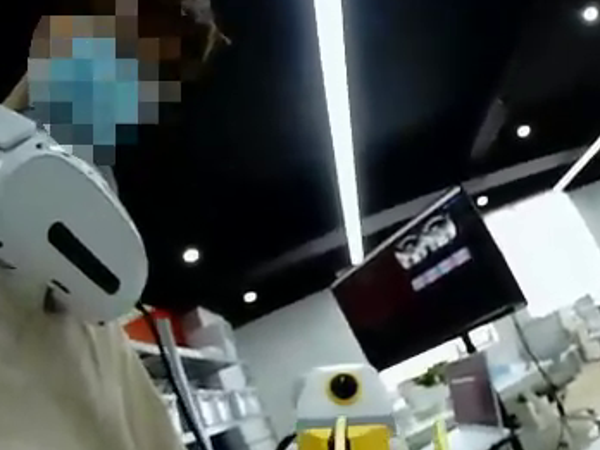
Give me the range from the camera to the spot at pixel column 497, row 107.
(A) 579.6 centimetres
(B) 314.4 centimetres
B
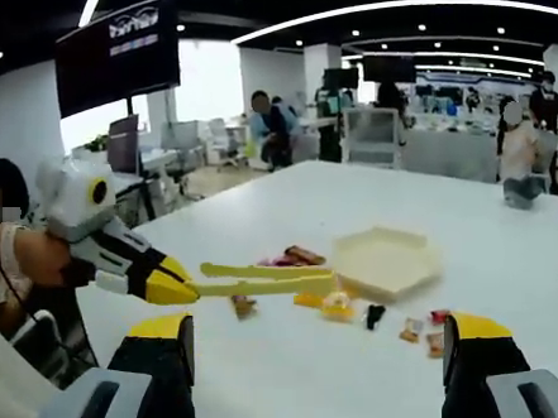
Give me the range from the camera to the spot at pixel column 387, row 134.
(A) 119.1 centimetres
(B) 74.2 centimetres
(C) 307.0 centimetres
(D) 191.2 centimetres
D
